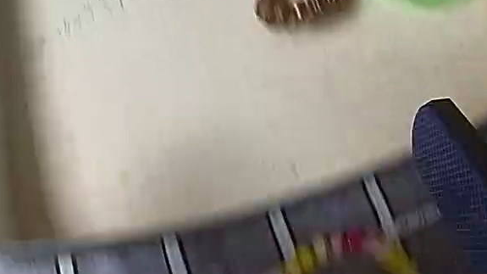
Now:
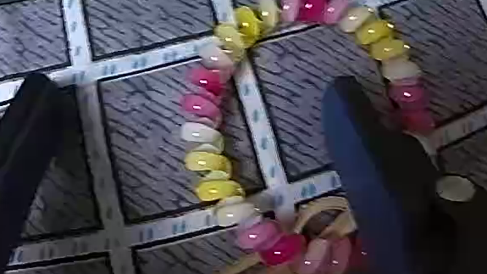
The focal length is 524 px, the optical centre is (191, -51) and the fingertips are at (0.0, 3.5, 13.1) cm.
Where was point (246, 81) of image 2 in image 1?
out of view
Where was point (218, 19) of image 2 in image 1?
[283, 255]
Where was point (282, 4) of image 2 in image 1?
[330, 241]
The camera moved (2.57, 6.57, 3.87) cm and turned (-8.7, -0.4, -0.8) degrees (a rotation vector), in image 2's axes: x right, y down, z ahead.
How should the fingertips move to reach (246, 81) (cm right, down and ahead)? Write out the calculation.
Same point in image 1: out of view, so can't triangulate
Depth ≈ 12.7 cm
Right of the camera = (x - centre x) × depth / focal length = (246 - 191) × 12.7 / 524 = 1.3 cm
Down from the camera = (y - centre y) × depth / focal length = (81 - (-51)) × 12.7 / 524 = 3.2 cm
From the fingertips = (right, down, depth) - fingertips = (1.3, 3.2, 12.7) - (0.0, 3.5, 13.1) = (1.3, -0.3, -0.4) cm
Would the fingertips close on that exact spot? yes
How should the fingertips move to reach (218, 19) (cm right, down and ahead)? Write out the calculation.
Same point in image 1: (283, 255)
Lens distortion: too large to triangulate
Depth ≈ 13.6 cm
Right of the camera = (x - centre x) × depth / focal length = (218 - 191) × 13.6 / 524 = 0.7 cm
Down from the camera = (y - centre y) × depth / focal length = (19 - (-51)) × 13.6 / 524 = 1.8 cm
From the fingertips = (right, down, depth) - fingertips = (0.7, 1.8, 13.6) - (0.0, 3.5, 13.1) = (0.7, -1.7, 0.5) cm
Would the fingertips close on that exact spot? maybe
